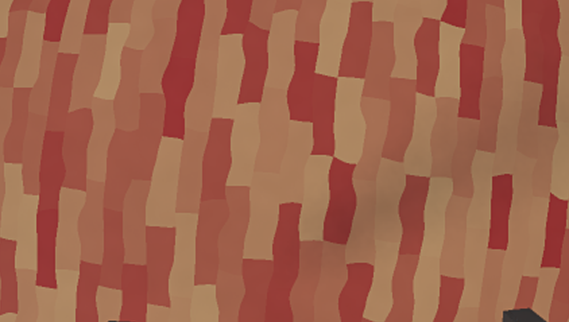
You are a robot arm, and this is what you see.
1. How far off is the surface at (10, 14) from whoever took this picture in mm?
~168 mm
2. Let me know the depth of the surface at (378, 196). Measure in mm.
~168 mm
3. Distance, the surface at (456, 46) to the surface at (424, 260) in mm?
~82 mm
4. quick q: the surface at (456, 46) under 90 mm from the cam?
No
